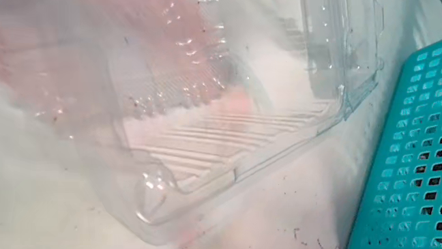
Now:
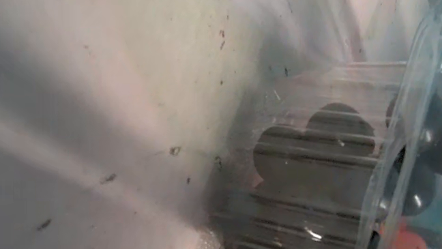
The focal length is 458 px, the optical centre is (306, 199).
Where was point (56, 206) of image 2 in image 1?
out of view
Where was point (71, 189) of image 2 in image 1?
out of view
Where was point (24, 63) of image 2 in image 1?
out of view
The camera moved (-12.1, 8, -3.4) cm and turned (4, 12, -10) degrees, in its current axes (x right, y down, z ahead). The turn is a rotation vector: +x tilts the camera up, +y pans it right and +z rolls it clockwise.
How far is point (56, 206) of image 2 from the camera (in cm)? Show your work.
In image 1: out of view, so can't triangulate
Depth ≈ 9.3 cm
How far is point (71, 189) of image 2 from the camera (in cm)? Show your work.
In image 1: out of view, so can't triangulate
Depth ≈ 9.5 cm
